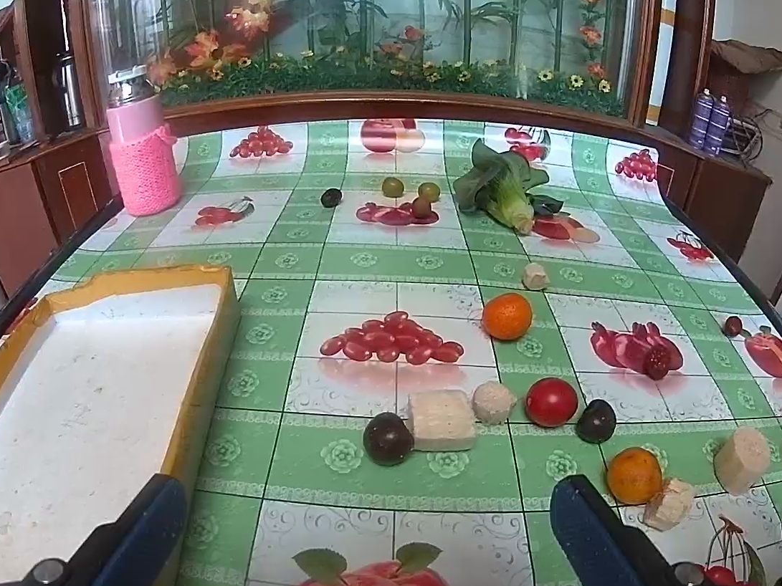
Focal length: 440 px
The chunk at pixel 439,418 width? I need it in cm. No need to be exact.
Just about 3 cm.

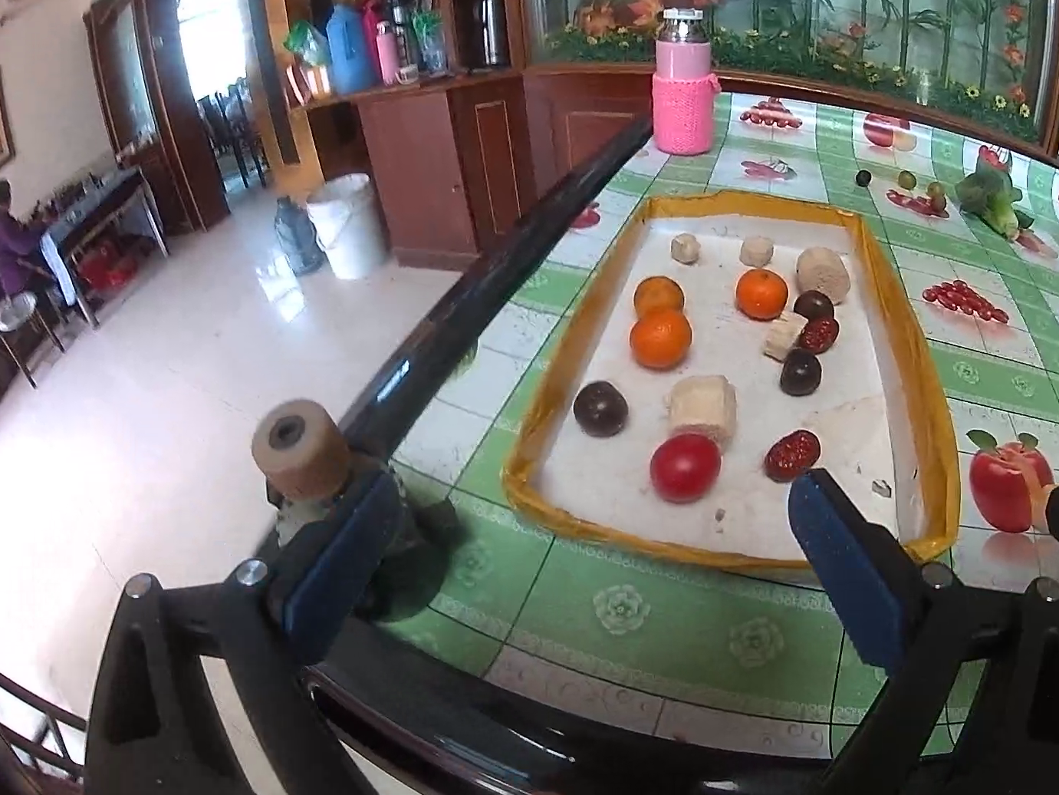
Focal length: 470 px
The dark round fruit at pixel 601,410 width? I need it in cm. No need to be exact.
Just about 3 cm.

